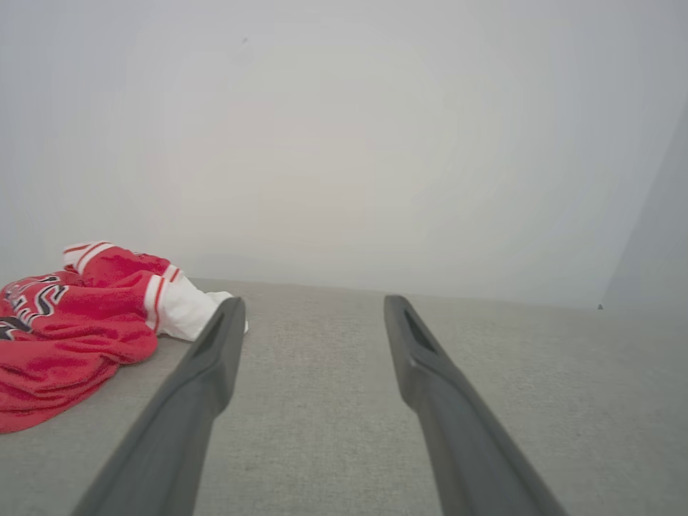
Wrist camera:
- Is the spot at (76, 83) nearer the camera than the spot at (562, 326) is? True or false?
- False
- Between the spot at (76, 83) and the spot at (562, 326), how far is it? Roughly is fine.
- Roughly 832mm.
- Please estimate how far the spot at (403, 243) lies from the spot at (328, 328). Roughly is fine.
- About 350mm, straight-line.
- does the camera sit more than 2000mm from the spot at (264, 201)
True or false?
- False
